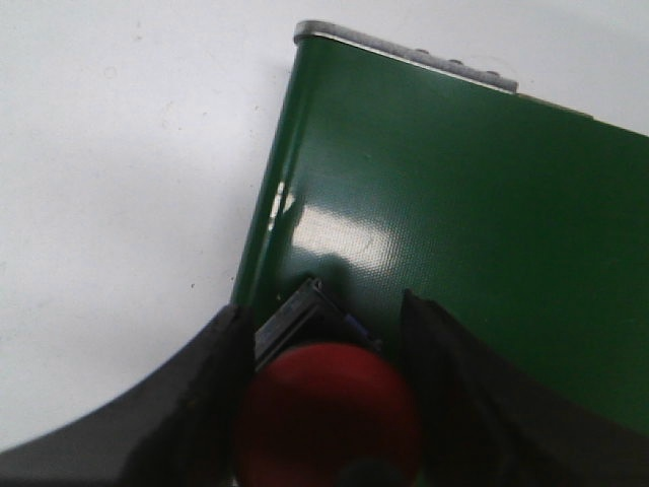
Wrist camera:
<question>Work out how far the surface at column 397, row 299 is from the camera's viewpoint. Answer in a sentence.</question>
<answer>The camera sees the surface at column 397, row 299 at a depth of 17.8 centimeters.</answer>
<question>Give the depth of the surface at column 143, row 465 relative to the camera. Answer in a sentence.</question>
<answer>From the viewpoint of this photo, the surface at column 143, row 465 is 6.1 centimeters away.</answer>
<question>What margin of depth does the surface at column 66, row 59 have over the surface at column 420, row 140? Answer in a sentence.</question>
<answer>The depth offset of the surface at column 66, row 59 relative to the surface at column 420, row 140 is 5.0 centimeters.</answer>
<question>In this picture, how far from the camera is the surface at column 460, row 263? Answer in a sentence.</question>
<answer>The surface at column 460, row 263 has a depth from the camera of 18.1 centimeters.</answer>
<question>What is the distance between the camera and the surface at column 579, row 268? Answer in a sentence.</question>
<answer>The surface at column 579, row 268 lies at roughly 18.7 centimeters from the camera.</answer>
